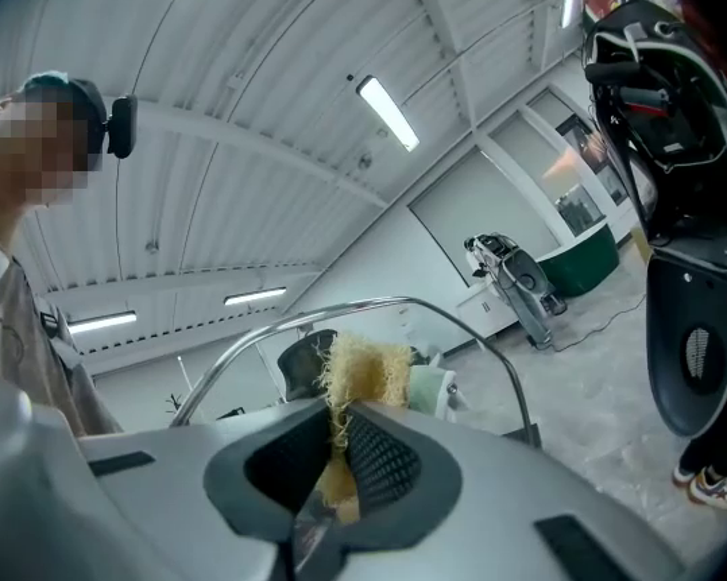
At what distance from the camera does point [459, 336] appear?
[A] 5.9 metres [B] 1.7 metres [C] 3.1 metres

[C] 3.1 metres

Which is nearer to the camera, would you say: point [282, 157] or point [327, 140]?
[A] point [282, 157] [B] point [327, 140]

[A] point [282, 157]

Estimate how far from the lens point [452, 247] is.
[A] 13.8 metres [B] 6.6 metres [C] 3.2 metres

[C] 3.2 metres

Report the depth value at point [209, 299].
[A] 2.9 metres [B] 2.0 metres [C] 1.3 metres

[A] 2.9 metres

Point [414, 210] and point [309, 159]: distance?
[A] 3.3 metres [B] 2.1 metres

[B] 2.1 metres

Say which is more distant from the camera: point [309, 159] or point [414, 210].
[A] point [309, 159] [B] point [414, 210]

[B] point [414, 210]

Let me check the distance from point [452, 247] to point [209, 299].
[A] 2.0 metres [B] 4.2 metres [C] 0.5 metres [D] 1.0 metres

[B] 4.2 metres

